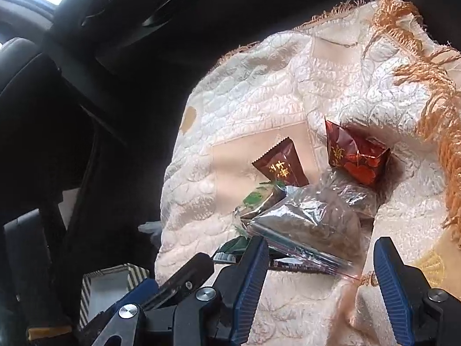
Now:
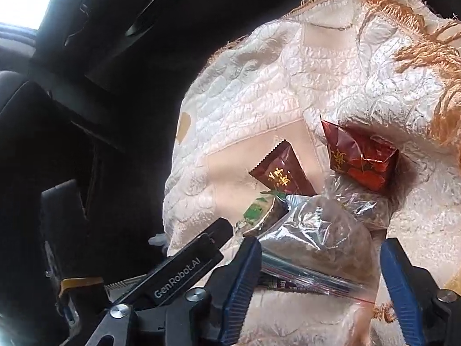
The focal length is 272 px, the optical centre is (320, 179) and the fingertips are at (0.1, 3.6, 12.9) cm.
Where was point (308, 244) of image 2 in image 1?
[306, 220]
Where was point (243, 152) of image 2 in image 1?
[247, 146]
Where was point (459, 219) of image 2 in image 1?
[437, 206]
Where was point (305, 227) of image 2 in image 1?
[305, 206]
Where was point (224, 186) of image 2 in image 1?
[226, 175]
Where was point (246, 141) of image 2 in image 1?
[251, 136]
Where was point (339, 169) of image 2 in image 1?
[336, 163]
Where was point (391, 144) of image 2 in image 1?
[383, 145]
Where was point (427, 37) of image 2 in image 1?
[423, 58]
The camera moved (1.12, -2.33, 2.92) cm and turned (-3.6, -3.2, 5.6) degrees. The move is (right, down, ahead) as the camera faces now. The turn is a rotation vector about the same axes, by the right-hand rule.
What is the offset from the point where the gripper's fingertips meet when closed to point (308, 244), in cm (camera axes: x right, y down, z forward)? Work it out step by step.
Same point in image 1: (306, 220)
Lens distortion: small
Corrected for the turn = (306, 220) rotated by (3.6, 3.2, -5.6) degrees = (324, 203)
Parallax in y = 203 - 244 = -41 px
Pixels from centre = 203 - 179 = 24 px
Depth = (focal length * move down - pixels from centre * move ahead) / parallax = (272 * (-2.33) - 24 * 2.92) / (-41) = (-633.76 - 70.08) / (-41) = -703.84 / (-41) = 17.2 cm
Right of the camera = (x - centre x) * depth / focal length = (308 - 320) * 17.2 / 272 = -0.8 cm
Down from the camera = (y - centre y) * depth / focal length = (244 - 179) * 17.2 / 272 = 4.1 cm
Offset = (right, down, depth) - fingertips = (-0.8, 4.1, 17.2) - (0.1, 3.6, 12.9) = (-0.9, 0.5, 4.3) cm
Is that point where the fingertips would close? no
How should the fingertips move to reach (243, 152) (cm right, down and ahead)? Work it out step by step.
Same point in image 1: (247, 146)
Lens distortion: small
Corrected for the turn = (247, 146) rotated by (3.6, 3.2, -5.6) degrees = (259, 136)
Parallax in x = 259 - 243 = 16 px
Pixels from centre = 259 - 320 = -61 px
Depth = (focal length * move right - pixels from centre * move ahead) / parallax = (272 * 1.12 - (-61) * 2.92) / 16 = (304.64 - (-178.12)) / 16 = 482.76 / 16 = 30.2 cm
Right of the camera ≈ -8.8 cm
Down from the camera ≈ -3.0 cm
Offset = (right, down, depth) - fingertips = (-8.8, -3.0, 30.2) - (0.1, 3.6, 12.9) = (-8.9, -6.6, 17.3) cm
Is that point where the fingertips would close? no
